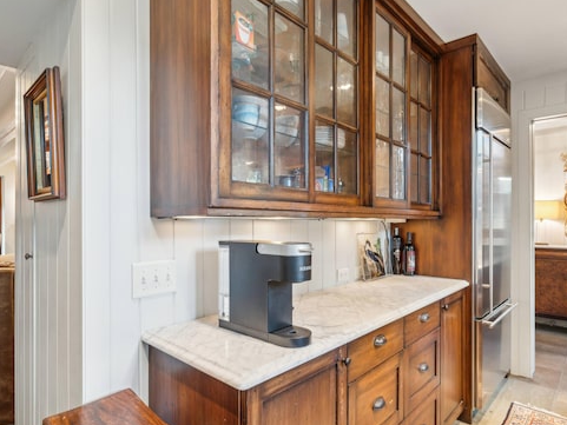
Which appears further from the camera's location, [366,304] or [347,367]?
[366,304]

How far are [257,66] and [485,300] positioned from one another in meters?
2.21

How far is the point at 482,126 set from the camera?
8.01 feet

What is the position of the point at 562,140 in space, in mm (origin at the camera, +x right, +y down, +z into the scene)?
(3506, -900, 4668)

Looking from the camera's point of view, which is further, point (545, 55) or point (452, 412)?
point (545, 55)

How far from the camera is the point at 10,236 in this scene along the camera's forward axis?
680cm

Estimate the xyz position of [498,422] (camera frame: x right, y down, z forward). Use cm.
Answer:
(140, 138, 238)

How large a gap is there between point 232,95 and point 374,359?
1.14m

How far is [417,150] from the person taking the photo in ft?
7.45

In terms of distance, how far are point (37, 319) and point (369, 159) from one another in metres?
1.69

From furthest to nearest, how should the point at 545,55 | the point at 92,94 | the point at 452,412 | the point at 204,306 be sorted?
the point at 545,55 → the point at 452,412 → the point at 204,306 → the point at 92,94

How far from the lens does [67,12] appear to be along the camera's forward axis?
4.14 feet

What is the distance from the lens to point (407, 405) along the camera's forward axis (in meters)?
1.68

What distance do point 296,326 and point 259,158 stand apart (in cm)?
61

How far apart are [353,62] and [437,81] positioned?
1096 millimetres

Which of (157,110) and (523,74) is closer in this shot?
(157,110)

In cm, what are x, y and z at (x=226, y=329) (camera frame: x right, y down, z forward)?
(-21, 43, 129)

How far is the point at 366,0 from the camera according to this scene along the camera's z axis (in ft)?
5.92

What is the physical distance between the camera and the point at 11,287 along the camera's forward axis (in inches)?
86.1

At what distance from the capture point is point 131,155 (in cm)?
127

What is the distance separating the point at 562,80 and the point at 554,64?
0.23 metres

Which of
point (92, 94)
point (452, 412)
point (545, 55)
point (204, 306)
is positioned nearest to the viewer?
point (92, 94)

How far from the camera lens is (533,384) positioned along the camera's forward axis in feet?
9.69
